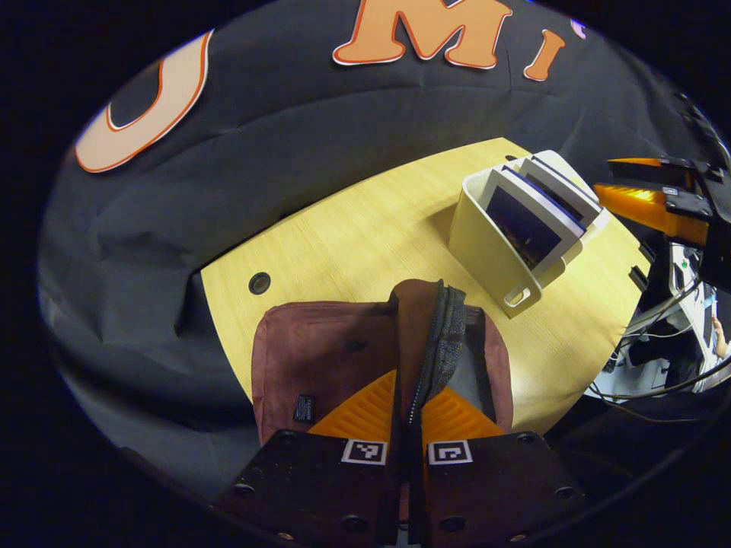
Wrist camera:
Input: Depth to the surface at (541, 443), please. Answer in inches.
Output: Approximately 1.9 inches
Input: What's the distance to the surface at (483, 148) from the camera position? Answer in inches.
Output: Approximately 27.6 inches
Input: Find the distance between the schoolbag at pixel (329, 357) and the camera. Answer in inches.
Output: Approximately 14.4 inches
Input: From where the camera stands, is the surface at (463, 215) or the surface at (502, 441) closer?
Output: The surface at (502, 441)
Input: Which sits further from the lens, the surface at (214, 203) or the surface at (346, 447)?
Output: The surface at (214, 203)
Input: Depth estimate for the surface at (357, 148), please. Answer in inches.
Output: Approximately 18.6 inches
